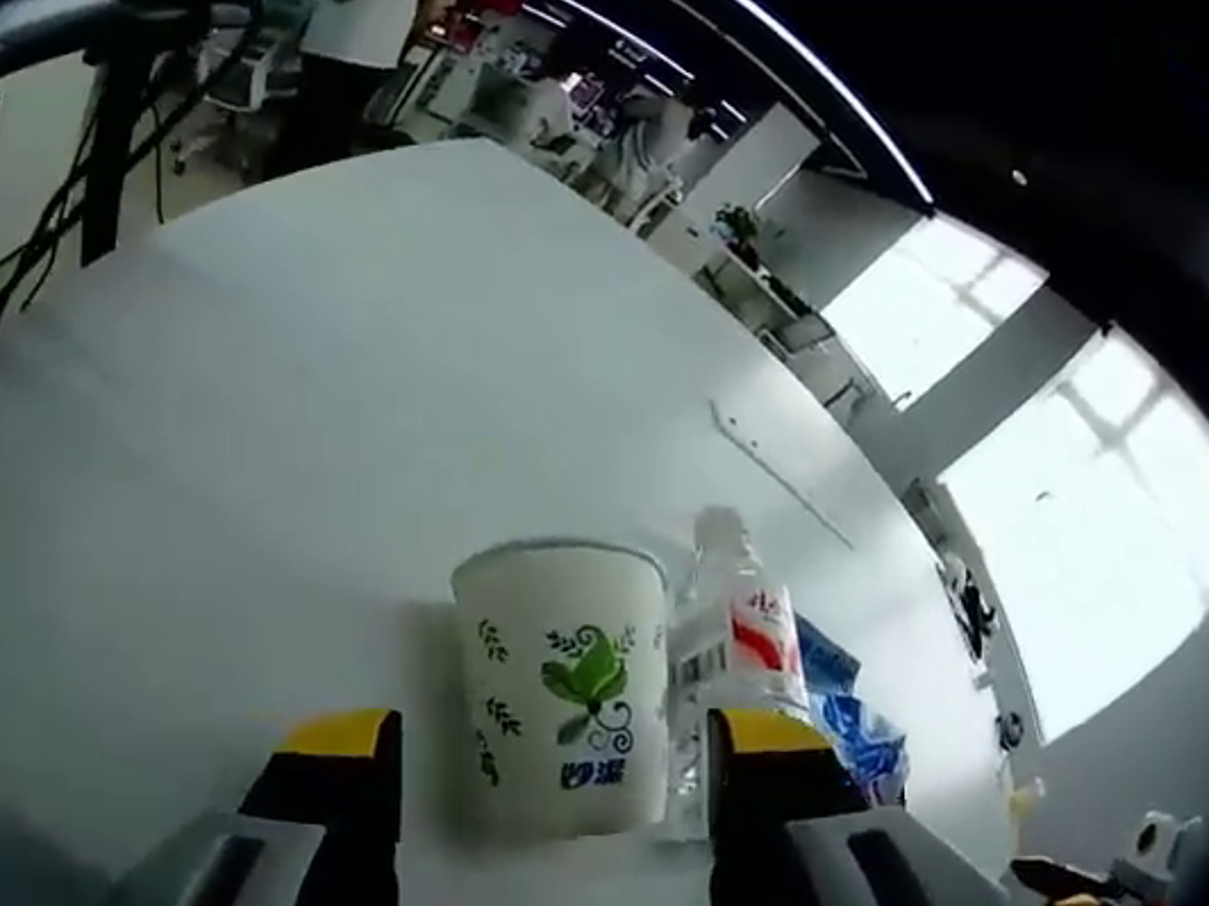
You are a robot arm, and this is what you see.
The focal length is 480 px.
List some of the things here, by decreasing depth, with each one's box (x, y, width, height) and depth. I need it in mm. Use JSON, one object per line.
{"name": "blue plastic wrapper", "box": [795, 615, 114, 191], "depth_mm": 215}
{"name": "clear plastic bottle", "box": [666, 506, 145, 334], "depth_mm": 187}
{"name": "white paper cup", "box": [452, 538, 216, 302], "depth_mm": 116}

